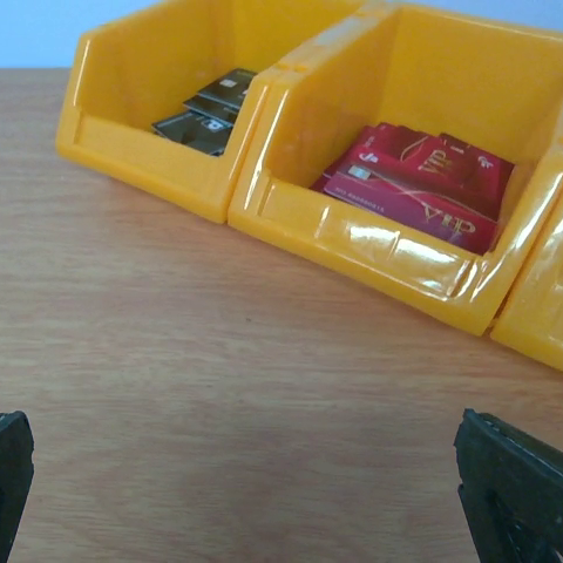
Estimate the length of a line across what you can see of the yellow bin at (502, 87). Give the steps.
Real size ≈ 12.1 cm
Opposite edges: (282, 73), (556, 195)
Size in the image = sqrt((556 - 282)^2 + (195 - 73)^2) = 300 px
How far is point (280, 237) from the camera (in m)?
0.21
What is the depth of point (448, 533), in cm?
14.9
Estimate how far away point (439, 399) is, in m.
0.18
